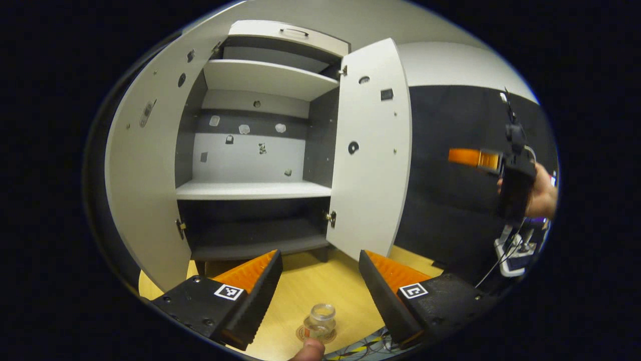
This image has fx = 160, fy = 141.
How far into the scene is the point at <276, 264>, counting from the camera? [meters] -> approximately 0.123 metres
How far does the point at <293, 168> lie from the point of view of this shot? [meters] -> approximately 0.716 metres
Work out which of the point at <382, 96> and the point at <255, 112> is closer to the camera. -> the point at <382, 96>
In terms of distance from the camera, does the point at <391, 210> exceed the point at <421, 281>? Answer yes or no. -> yes
